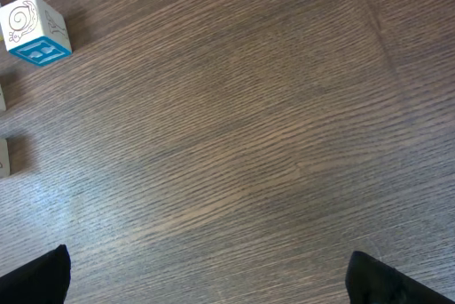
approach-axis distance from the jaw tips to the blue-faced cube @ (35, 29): 5.3 inches
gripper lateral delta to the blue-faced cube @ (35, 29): 4.5 inches to the left
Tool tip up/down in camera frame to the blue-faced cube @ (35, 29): up
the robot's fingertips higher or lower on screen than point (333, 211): lower
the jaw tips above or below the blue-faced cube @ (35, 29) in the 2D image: below
